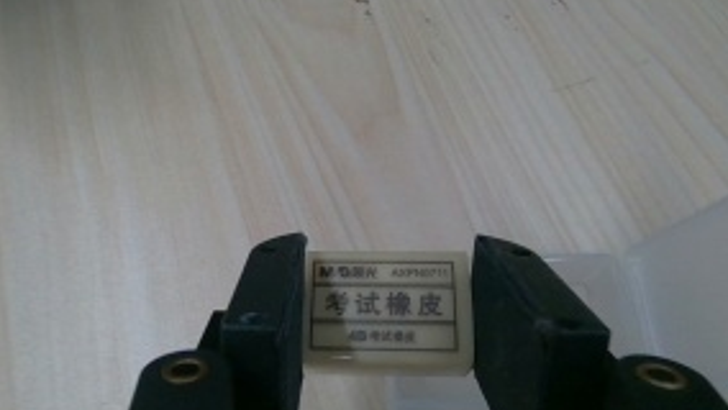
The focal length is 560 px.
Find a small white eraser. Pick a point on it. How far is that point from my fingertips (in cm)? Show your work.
Where the fingertips would meet: pixel (376, 270), depth ≈ 11.2 cm
Small white eraser: pixel (388, 303), depth ≈ 8.9 cm
Forward = object depth - fingertip depth = 8.9 - 11.2 = -2.3 cm
Right of the fingertips ≈ 0.0 cm
Down from the fingertips ≈ 0.4 cm
Total distance = √(forward² + right² + down²) = √((-2.3)² + 0.0² + 0.4²) = 2.3 cm
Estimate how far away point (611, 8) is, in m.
0.240
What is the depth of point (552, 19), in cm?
23.7
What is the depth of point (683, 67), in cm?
22.5
